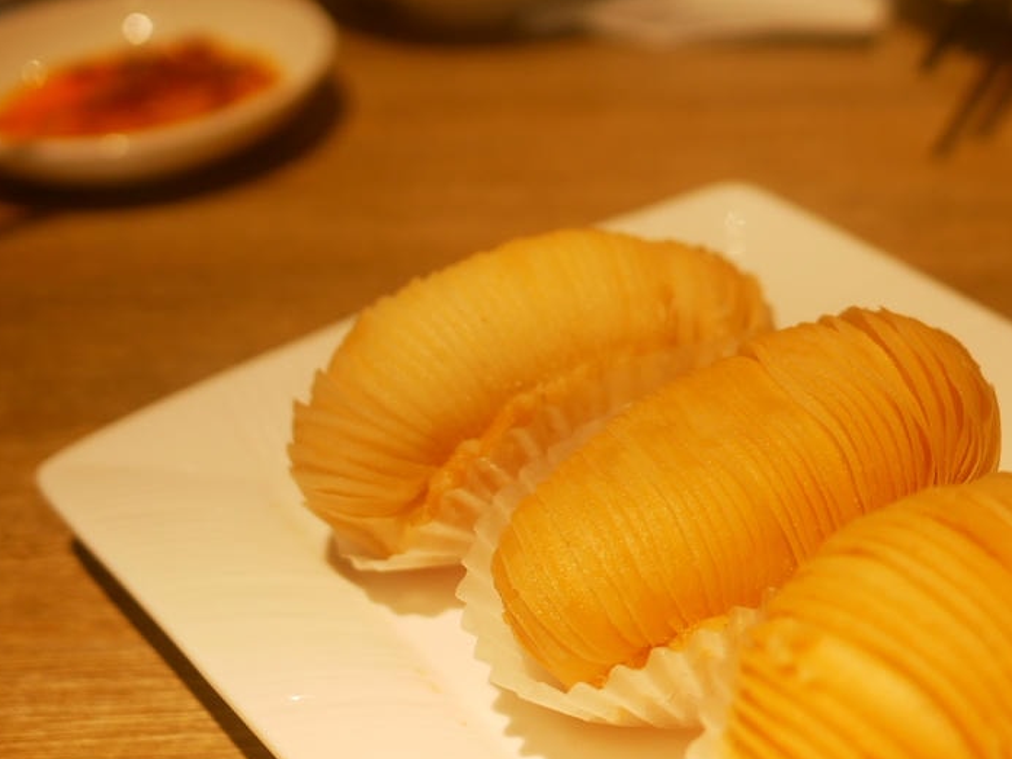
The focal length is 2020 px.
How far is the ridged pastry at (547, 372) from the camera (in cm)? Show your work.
Opposite edges: (340, 555), (733, 261)
Physical span ≈ 7.7 cm
Span in the image = sqrt((733 - 340)^2 + (555 - 261)^2) = 491 px
Distance = focal length * physical span / span in the image = 2020 * 7.7 / 491 = 31.7 cm
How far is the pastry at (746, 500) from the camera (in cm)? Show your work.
Opposite edges: (504, 612), (966, 348)
Physical span ≈ 7.6 cm
Span in the image = sqrt((966 - 504)^2 + (612 - 348)^2) = 532 px
Distance = focal length * physical span / span in the image = 2020 * 7.6 / 532 = 28.9 cm
